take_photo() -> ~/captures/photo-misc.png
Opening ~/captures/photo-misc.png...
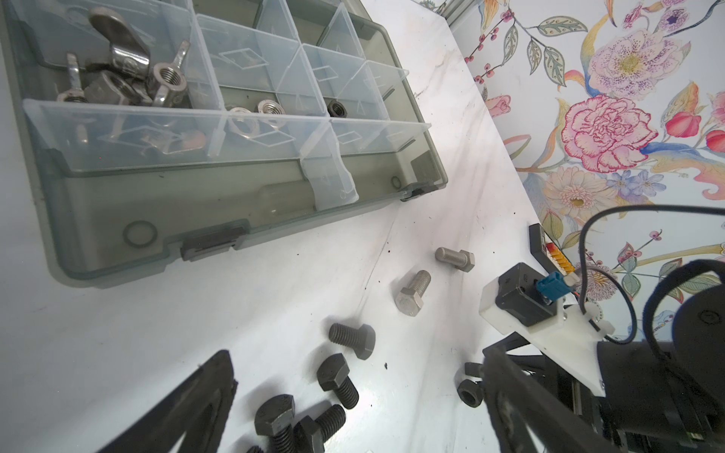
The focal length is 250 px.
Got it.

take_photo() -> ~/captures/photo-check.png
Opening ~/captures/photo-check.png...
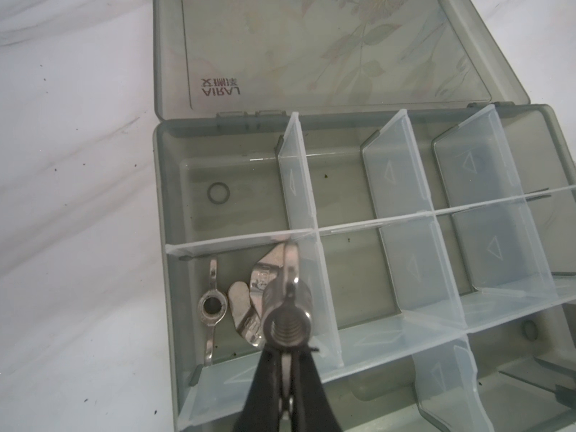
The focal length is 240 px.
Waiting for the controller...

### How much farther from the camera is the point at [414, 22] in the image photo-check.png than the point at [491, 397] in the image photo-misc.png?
160 mm.

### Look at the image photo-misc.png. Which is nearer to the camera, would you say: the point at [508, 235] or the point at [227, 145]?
The point at [227, 145].

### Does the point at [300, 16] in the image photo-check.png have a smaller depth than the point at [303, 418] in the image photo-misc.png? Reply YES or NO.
NO.

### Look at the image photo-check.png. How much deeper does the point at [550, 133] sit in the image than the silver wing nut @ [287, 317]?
116 mm.

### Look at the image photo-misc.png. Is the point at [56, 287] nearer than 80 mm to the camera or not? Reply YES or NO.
NO.

